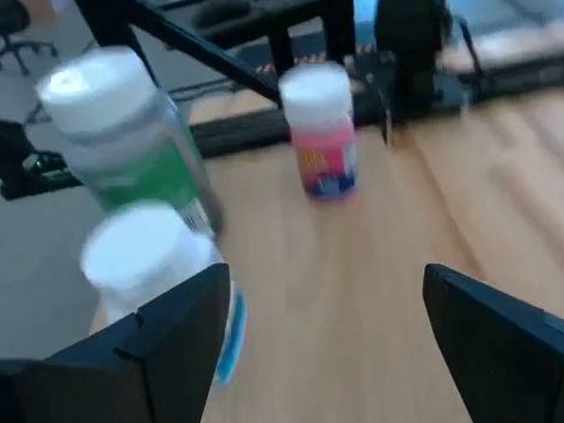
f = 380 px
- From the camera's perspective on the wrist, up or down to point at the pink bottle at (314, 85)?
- Up
